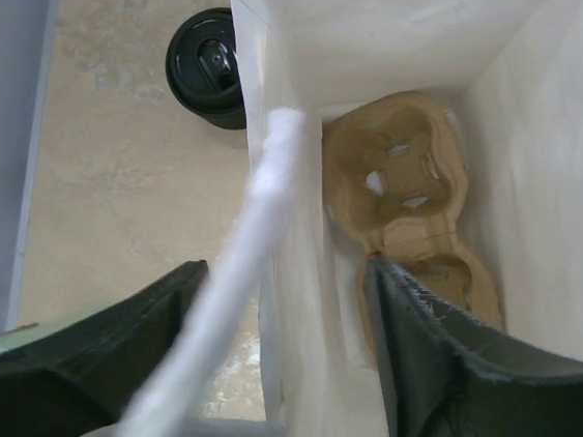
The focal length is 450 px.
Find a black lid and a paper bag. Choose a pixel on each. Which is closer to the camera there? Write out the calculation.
Black lid: pixel (201, 54), depth ≈ 34.3 cm
Paper bag: pixel (563, 56), depth ≈ 18.3 cm
Depths: 18.3 < 34.3
Closer to the camera: paper bag
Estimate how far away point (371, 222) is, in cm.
35.0
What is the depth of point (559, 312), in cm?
21.9
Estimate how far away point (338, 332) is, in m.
0.358
